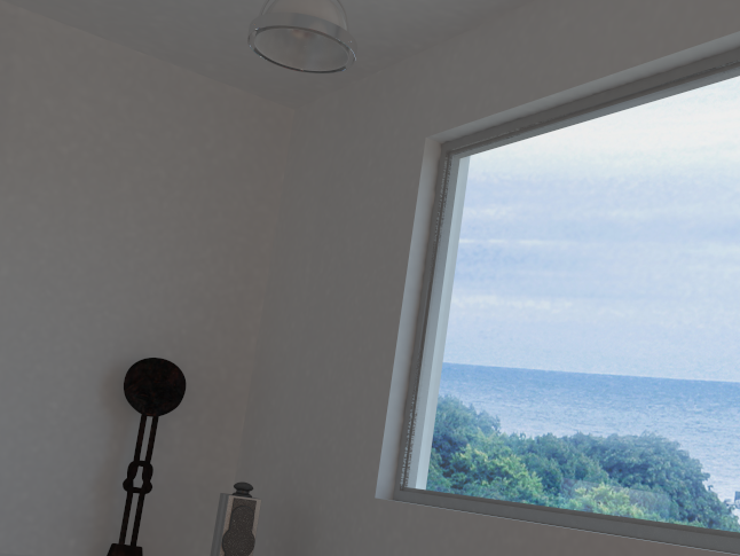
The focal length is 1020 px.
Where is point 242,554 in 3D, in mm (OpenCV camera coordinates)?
(-629, 1360, 4963)

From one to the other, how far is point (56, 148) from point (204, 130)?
0.89 m

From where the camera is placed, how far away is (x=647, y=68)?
3985mm

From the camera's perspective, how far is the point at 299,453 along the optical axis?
17.9 ft

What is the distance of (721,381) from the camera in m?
3.45

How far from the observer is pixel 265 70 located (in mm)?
5927

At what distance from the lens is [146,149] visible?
5.91m

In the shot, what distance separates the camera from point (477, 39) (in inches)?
195

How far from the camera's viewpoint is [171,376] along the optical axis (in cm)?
558

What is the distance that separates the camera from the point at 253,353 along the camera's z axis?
6.16 meters

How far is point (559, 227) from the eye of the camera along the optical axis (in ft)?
14.2

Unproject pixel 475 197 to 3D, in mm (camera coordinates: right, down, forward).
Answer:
(509, -383, 4881)

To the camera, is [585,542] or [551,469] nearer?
[585,542]

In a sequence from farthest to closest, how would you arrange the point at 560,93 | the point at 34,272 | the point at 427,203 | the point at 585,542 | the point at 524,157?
1. the point at 34,272
2. the point at 427,203
3. the point at 524,157
4. the point at 560,93
5. the point at 585,542

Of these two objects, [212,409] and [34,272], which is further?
[212,409]

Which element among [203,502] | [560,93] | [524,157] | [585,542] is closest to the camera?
[585,542]

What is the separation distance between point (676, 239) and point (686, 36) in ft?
2.48

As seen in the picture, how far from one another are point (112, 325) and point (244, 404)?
93 centimetres

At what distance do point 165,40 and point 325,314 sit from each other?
1.75 metres

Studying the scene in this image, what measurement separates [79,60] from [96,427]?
2024 mm

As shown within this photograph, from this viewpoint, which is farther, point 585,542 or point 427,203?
point 427,203

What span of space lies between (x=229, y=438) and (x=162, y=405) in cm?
62

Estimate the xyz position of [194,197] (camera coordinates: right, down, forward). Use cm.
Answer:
(-103, -47, 605)
